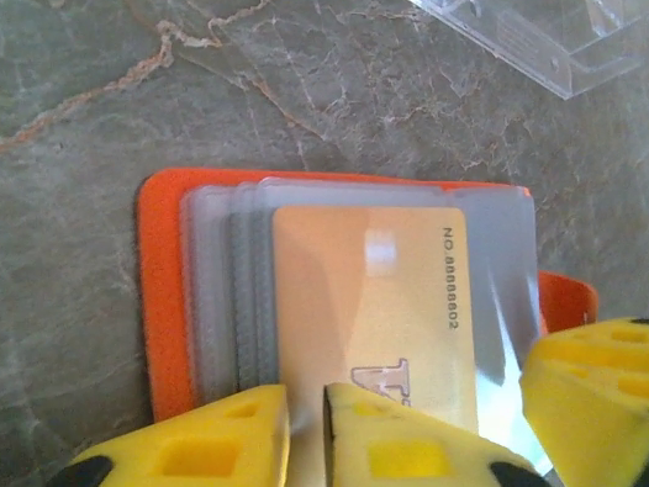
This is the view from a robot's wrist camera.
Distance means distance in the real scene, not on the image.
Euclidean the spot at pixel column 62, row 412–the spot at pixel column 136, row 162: 46 mm
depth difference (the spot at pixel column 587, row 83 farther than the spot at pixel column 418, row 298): 121 mm
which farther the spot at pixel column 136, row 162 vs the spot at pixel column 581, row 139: the spot at pixel column 581, row 139
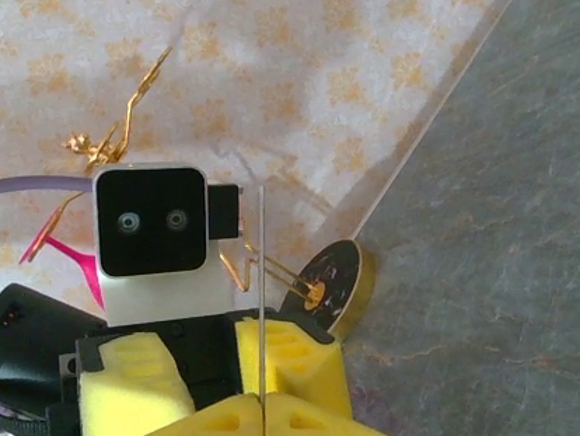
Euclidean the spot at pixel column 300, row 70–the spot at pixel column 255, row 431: 682 mm
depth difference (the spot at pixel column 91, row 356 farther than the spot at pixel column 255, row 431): 81 mm
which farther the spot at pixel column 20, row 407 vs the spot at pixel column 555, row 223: the spot at pixel column 555, row 223
